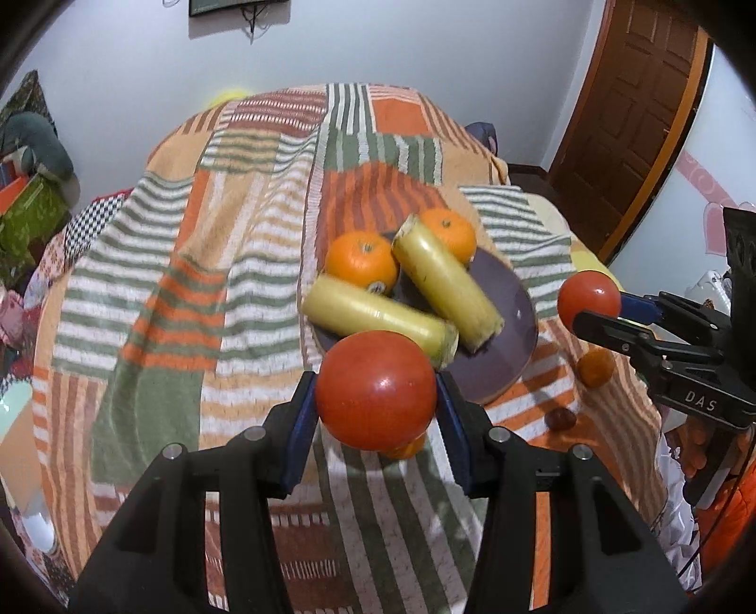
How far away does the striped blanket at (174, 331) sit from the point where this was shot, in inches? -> 8
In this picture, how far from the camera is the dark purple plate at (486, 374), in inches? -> 8
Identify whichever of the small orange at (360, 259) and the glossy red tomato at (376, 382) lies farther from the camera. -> small orange
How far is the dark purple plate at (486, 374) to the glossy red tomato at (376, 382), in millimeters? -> 138
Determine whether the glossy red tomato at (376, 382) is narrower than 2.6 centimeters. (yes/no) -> No.
